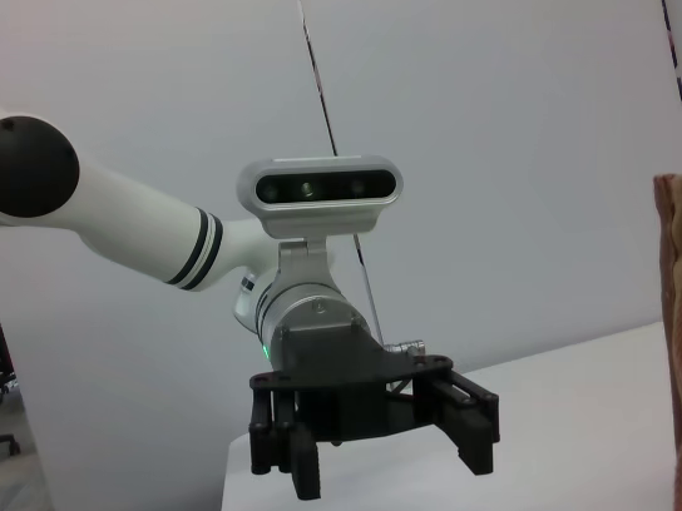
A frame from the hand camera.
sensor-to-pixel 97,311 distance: 0.840 metres
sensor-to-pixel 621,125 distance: 0.885 metres
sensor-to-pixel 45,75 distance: 0.821 metres
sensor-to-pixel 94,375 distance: 0.845 metres
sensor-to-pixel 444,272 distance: 0.881 metres
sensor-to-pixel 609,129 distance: 0.884 metres
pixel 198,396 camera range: 0.856 metres
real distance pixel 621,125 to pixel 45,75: 0.647 metres
